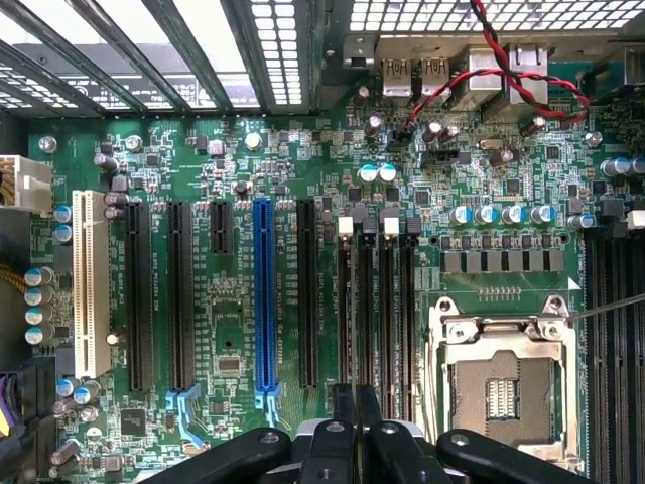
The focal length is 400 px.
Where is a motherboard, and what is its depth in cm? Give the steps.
Location: (245, 264)
Edges: (28, 289), (585, 280)
Span in the image = √((585 - 28)² + (289 - 280)²) = 557 px
Physical span ≈ 27.1 cm
Distance from the camera = focal length × physical span / span in the image = 400 × 27.1 / 557 = 19.5 cm
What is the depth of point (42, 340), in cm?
18.6
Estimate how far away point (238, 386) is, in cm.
19.4
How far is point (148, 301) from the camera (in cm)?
19.1
